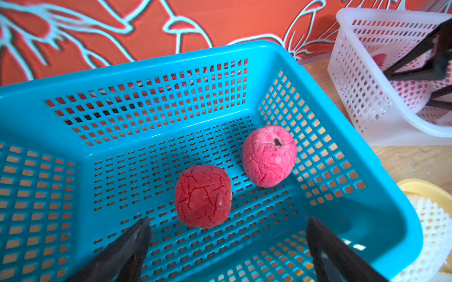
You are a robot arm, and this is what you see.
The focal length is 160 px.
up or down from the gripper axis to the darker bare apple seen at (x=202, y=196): down
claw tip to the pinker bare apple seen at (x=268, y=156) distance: 0.103 meters
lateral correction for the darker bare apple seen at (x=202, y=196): 0.027 meters left
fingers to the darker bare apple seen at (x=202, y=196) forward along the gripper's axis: 0.056 meters
